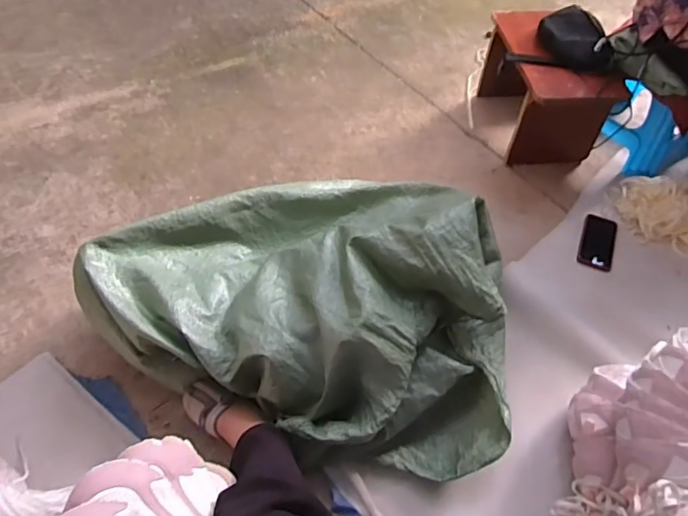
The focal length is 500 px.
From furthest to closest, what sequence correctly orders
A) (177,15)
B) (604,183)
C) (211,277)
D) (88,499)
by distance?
(177,15) > (604,183) > (211,277) > (88,499)

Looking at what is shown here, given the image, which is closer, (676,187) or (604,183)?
(676,187)

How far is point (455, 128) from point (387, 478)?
1.066 m

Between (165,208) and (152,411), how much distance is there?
0.547 meters

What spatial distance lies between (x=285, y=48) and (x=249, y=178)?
756 millimetres

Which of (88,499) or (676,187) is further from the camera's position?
(676,187)

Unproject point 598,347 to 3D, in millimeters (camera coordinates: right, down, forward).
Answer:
(550, 191, 1074)

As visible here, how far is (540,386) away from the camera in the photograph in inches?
41.09

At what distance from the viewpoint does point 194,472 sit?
2.035ft

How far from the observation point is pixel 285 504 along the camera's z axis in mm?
547

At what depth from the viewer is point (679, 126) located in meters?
1.272

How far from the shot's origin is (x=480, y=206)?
3.119ft

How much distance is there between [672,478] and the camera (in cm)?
69.1

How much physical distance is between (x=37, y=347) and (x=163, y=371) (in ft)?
1.200

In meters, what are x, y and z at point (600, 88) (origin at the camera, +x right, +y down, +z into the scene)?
(0.650, -0.429, 1.237)

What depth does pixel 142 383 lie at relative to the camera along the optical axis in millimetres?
1013

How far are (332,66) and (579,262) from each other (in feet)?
3.652

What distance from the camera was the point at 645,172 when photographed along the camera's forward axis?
1.397m

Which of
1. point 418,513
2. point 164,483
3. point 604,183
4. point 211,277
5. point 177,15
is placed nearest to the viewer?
point 164,483

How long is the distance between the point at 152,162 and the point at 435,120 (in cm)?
86.7

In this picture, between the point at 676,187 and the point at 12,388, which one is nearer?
the point at 12,388

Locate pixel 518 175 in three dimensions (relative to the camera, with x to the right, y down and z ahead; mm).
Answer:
(493, -235, 1396)

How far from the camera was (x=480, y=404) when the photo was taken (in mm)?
967
